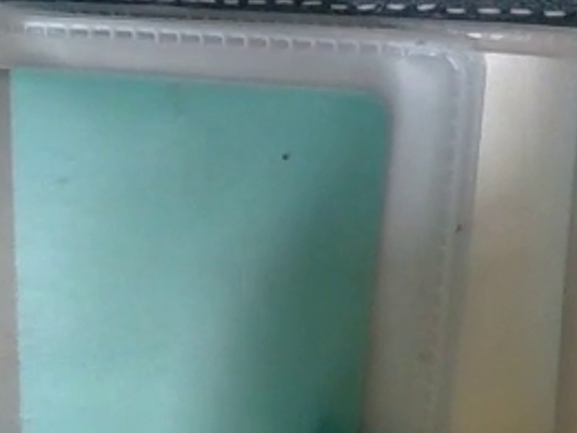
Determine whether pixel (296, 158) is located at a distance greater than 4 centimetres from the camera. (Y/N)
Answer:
Y.
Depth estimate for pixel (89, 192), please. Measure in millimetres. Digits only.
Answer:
94
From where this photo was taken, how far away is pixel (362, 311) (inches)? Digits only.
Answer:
3.5
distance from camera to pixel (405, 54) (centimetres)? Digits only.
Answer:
8.1
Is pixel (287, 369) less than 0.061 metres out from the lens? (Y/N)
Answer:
N.
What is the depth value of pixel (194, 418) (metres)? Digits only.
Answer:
0.097
